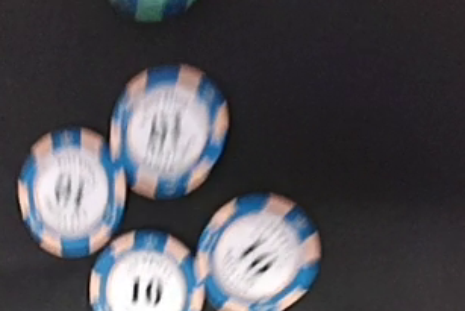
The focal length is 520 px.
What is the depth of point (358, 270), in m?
0.178
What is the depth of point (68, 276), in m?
0.172
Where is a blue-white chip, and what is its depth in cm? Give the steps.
Pixel: (258, 258)
Endpoints: (197, 257), (320, 257)
Size in pixels = 320 - 197 = 123 px
Actual size ≈ 4.2 cm
Distance from the camera = focal length × actual size / size in pixels = 520 × 4.2 / 123 = 17.8 cm
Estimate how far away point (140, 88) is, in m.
0.170
